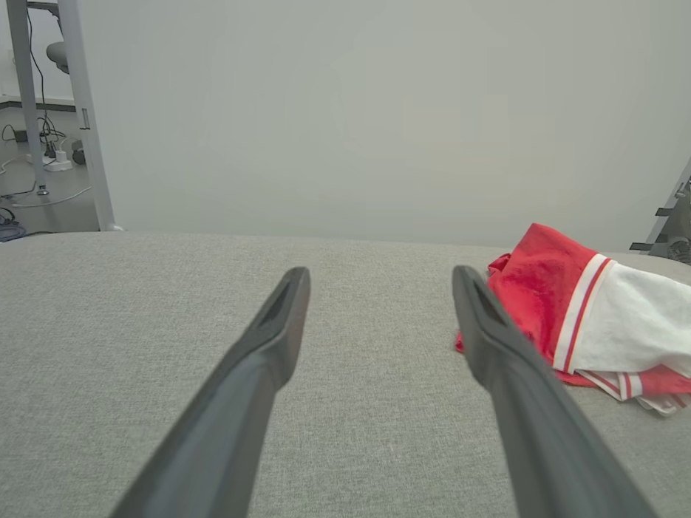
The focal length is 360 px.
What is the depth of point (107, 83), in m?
0.573
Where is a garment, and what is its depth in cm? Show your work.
Pixel: (604, 315)
Opposite edges: (576, 384), (625, 267)
Apparent size = √((625 - 576)² + (384 - 267)²) = 127 px
Real size ≈ 10.7 cm
Depth = focal length · real size / apparent size = 360 · 10.7 / 127 = 30.3 cm
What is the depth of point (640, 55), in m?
0.649
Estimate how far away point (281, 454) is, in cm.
21.8
